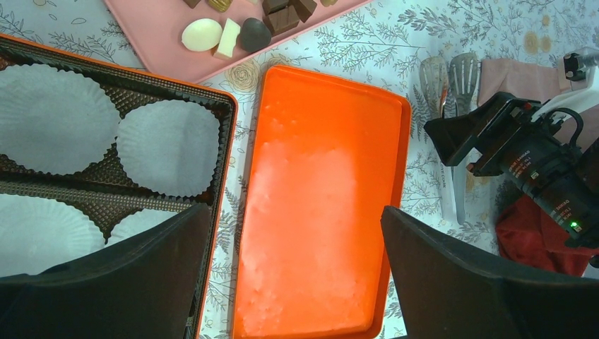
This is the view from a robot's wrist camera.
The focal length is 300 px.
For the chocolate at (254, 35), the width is 0.030 m.
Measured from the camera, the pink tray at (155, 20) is 0.286 m away.
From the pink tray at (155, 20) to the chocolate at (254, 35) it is 0.094 m.
